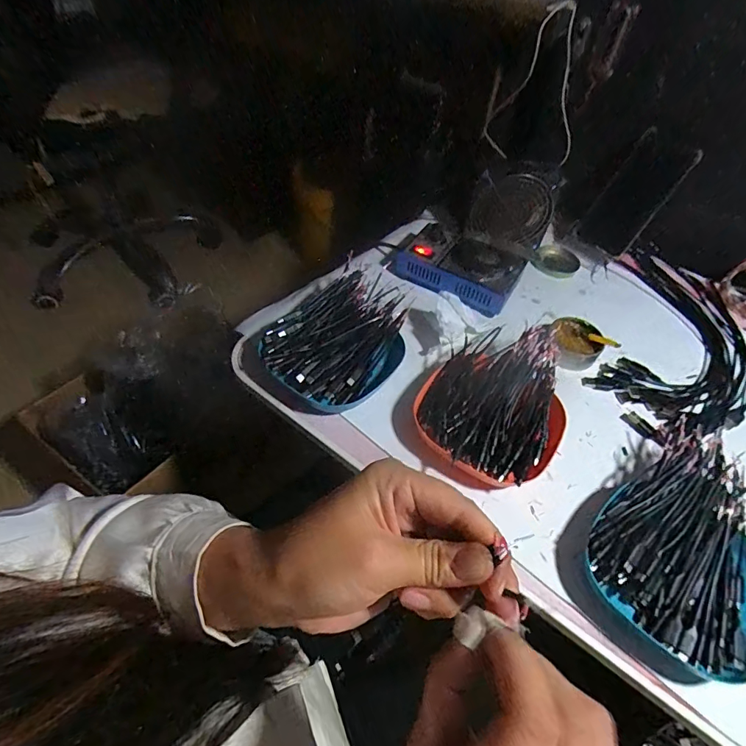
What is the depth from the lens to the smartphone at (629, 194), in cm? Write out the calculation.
Edge pixels: (688, 145), (595, 259)
True span across the view ≈ 21.3 cm
Apparent span = √((688 − 595)² + (259 − 145)²) = 147 px
Focal length ≈ 450 px
Depth = focal length × true span ÷ apparent span = 450 × 21.3 ÷ 147 = 65.2 cm
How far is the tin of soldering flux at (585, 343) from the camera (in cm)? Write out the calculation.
Edge pixels: (552, 345), (620, 345)
True span across the view ≈ 8.3 cm
Apparent span = 620 − 552 = 68 px
Depth = focal length × true span ÷ apparent span = 450 × 8.3 ÷ 68 = 54.9 cm
